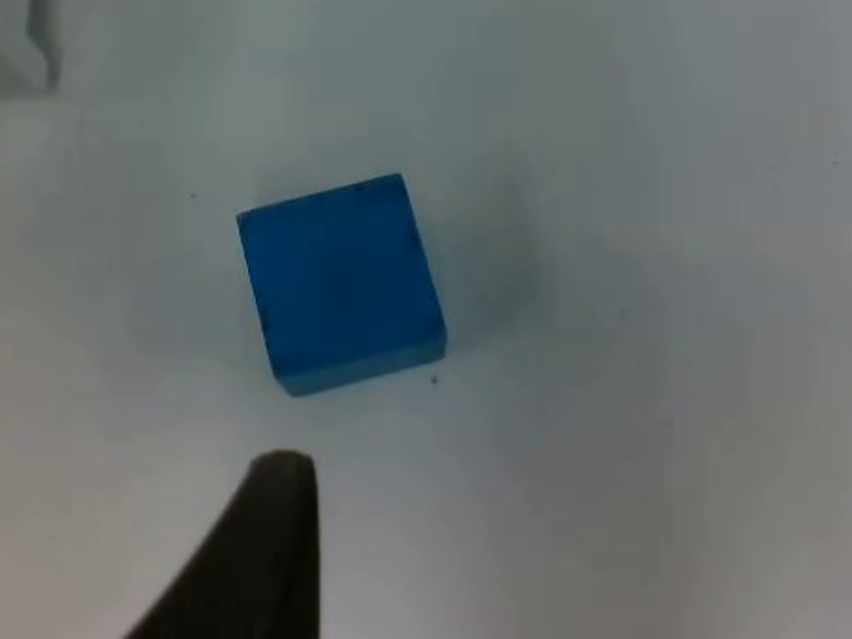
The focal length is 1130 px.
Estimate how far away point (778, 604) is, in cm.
32.6
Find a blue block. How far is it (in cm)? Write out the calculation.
Position in the image: (350, 313)
Opposite edges: (258, 308), (426, 263)
Span in the image = √((426 − 258)² + (308 − 263)²) = 174 px
Real span ≈ 4.8 cm
Depth = focal length × real span / span in the image = 1130 × 4.8 / 174 = 31.2 cm
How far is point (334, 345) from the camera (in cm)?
30.5
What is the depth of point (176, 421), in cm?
35.0
